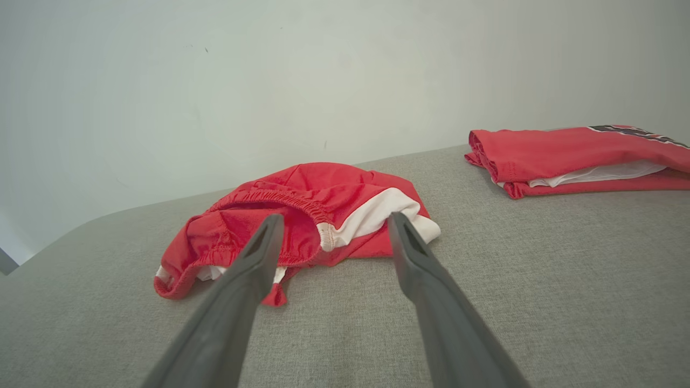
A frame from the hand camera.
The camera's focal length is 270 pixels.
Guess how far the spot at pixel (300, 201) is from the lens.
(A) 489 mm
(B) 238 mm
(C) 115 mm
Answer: (B)
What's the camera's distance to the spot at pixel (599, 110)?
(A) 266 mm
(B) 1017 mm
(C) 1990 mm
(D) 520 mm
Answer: (D)
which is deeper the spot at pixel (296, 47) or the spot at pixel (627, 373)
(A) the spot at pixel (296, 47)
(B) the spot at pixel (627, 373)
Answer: (A)
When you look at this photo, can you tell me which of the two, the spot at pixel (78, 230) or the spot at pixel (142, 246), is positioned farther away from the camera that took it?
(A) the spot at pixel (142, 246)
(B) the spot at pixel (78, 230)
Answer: (B)
